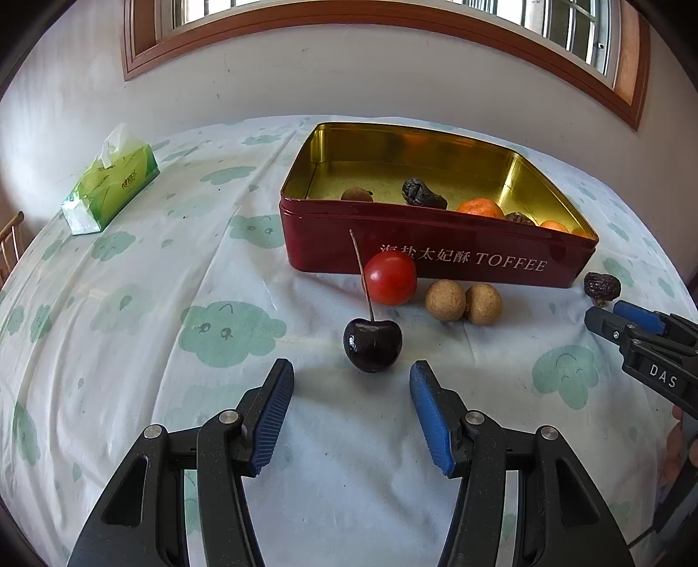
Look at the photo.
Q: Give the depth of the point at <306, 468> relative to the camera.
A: Approximately 9.7 centimetres.
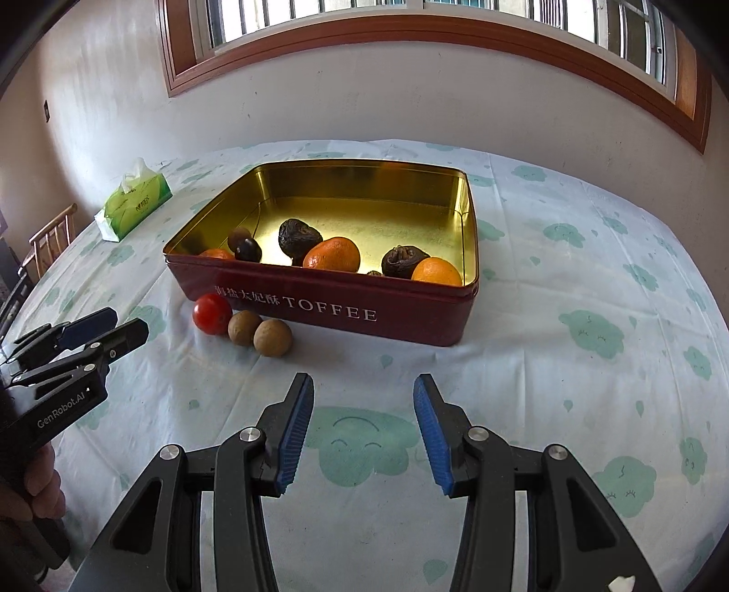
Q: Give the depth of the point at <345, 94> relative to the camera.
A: Approximately 49.9 centimetres.
